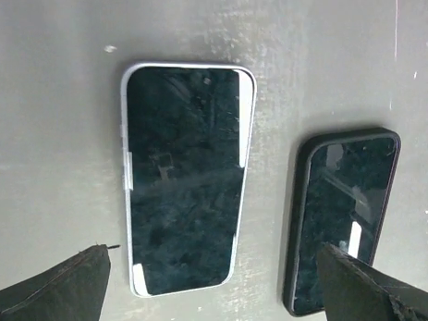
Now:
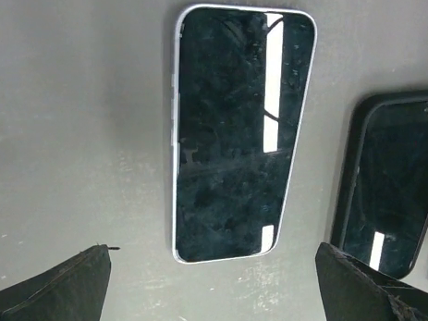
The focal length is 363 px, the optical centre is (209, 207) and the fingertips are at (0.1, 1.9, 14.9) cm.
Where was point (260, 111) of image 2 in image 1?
[207, 156]
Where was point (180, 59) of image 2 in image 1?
[128, 112]
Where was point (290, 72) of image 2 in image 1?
[233, 120]
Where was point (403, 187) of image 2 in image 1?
[350, 216]
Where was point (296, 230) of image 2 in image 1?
[251, 260]
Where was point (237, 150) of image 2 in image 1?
[187, 191]
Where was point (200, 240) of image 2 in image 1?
[156, 276]
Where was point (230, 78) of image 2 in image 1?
[177, 127]
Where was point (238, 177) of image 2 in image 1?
[190, 216]
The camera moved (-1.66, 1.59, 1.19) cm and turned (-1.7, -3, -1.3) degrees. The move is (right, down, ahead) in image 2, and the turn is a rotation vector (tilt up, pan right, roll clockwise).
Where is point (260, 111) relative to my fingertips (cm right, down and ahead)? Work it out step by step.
Same point in image 1: (207, 156)
Lens distortion: small
Without the rotation = (207, 156) rotated by (1.7, 3, 1.3) degrees = (227, 145)
Disparity in y = 145 − 111 = 34 px
Pixels from centre = 145 − 207 = -62 px
Depth = (focal length × move down − pixels from centre × move ahead) / disparity = (363 × 1.59 − (-62) × 1.19) / 34 = (577.17 − (-73.78)) / 34 = 650.95 / 34 = 19.1 cm
Right of the camera = (x − centre x) × depth / focal length = (260 − 209) × 19.1 / 363 = 2.7 cm
Down from the camera = (y − centre y) × depth / focal length = (111 − 207) × 19.1 / 363 = -5.1 cm
Offset = (right, down, depth) − fingertips = (2.7, -5.1, 19.1) − (0.1, 1.9, 14.9) = (2.6, -7.0, 4.2) cm
Between the fingers? no
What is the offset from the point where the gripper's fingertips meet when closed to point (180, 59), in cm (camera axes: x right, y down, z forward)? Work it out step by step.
Same point in image 1: (128, 112)
Lens distortion: small
Without the rotation = (128, 112) rotated by (1.7, 3, 1.3) degrees = (149, 100)
Disparity in y = 100 − 59 = 41 px
Pixels from centre = 100 − 207 = -107 px
Depth = (focal length × move down − pixels from centre × move ahead) / disparity = (363 × 1.59 − (-107) × 1.19) / 41 = (577.17 − (-127.33)) / 41 = 704.5 / 41 = 17.2 cm
Right of the camera = (x − centre x) × depth / focal length = (180 − 209) × 17.2 / 363 = -1.4 cm
Down from the camera = (y − centre y) × depth / focal length = (59 − 207) × 17.2 / 363 = -7.0 cm
Offset = (right, down, depth) − fingertips = (-1.4, -7.0, 17.2) − (0.1, 1.9, 14.9) = (-1.5, -8.9, 2.3) cm
Between the fingers? no
